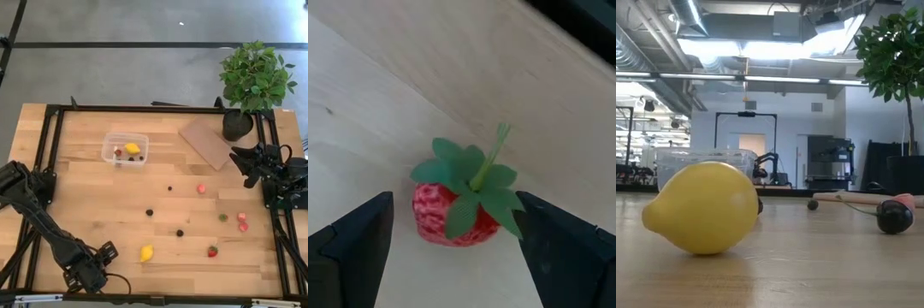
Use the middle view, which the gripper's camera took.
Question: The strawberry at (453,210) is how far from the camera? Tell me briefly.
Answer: In camera coordinates, the strawberry at (453,210) has a depth of 9.5 centimetres.

